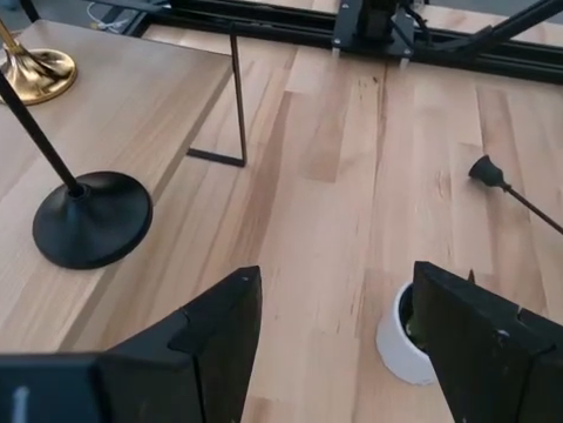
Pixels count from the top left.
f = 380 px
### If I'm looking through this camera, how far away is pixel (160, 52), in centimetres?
about 34.4cm

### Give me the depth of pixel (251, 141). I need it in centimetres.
about 48.4cm

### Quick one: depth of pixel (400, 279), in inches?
about 14.9in

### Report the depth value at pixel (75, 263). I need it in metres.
about 0.220m

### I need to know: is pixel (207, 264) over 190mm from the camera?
yes

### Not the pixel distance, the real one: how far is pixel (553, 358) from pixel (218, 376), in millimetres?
about 54mm

